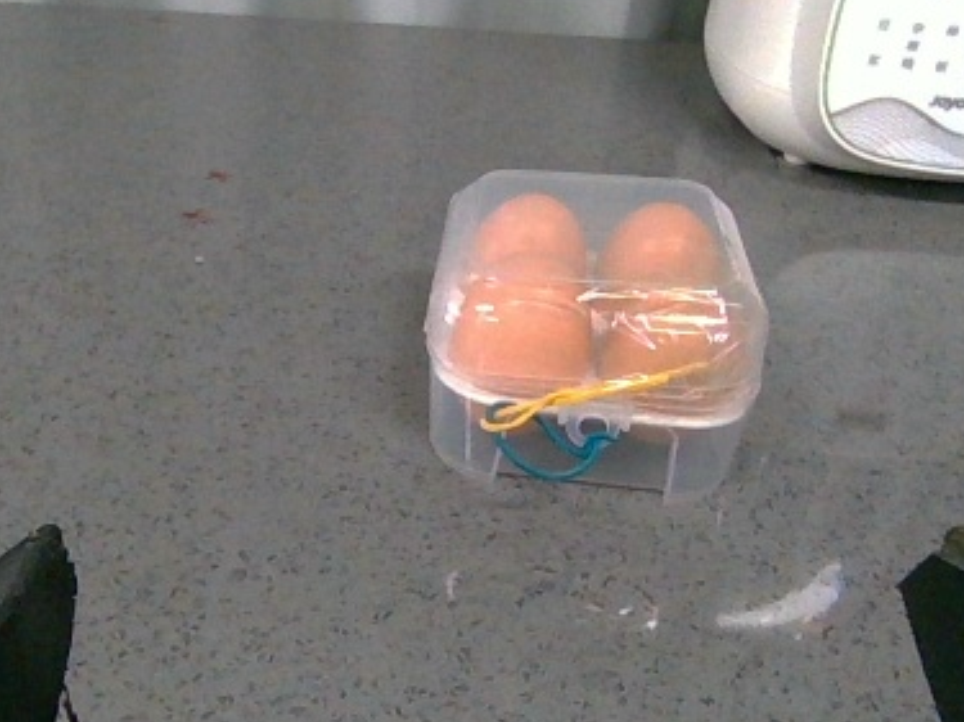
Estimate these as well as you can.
Compared with the jaws, the box seen at (597, 335) is off to the right.
